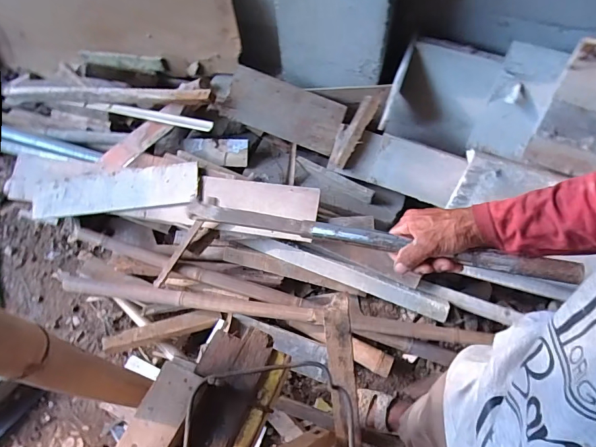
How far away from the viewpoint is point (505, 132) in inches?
52.66

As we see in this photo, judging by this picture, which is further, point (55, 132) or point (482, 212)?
point (55, 132)

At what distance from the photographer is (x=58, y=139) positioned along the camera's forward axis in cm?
171.5

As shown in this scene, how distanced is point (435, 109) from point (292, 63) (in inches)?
22.27

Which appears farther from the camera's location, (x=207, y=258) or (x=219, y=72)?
(x=219, y=72)

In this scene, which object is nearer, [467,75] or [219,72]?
[467,75]

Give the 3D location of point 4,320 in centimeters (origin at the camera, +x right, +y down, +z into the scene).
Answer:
(-30.1, 9.9, 40.6)

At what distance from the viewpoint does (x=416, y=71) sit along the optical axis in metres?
1.35

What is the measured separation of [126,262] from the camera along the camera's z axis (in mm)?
1473

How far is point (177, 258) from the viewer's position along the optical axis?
1412mm

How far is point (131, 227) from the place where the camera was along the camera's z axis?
1.61 m

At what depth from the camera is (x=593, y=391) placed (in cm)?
22.5

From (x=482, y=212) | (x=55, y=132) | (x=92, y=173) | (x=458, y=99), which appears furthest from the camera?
(x=55, y=132)

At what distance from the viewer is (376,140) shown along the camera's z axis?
144.7 centimetres

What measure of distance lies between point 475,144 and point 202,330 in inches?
45.50

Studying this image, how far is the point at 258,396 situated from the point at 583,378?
38.1 centimetres

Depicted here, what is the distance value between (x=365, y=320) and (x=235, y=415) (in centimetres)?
81.8

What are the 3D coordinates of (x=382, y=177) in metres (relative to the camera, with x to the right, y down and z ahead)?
(0.300, -0.162, 1.402)

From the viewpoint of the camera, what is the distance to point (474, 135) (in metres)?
1.39

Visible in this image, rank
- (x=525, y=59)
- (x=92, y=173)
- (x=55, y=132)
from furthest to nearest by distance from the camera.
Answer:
(x=55, y=132), (x=92, y=173), (x=525, y=59)

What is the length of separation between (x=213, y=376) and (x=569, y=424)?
1.220 feet

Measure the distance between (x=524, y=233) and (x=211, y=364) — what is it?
42.4 cm

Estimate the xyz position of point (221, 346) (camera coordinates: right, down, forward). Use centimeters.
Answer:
(-10.4, 16.7, 53.8)
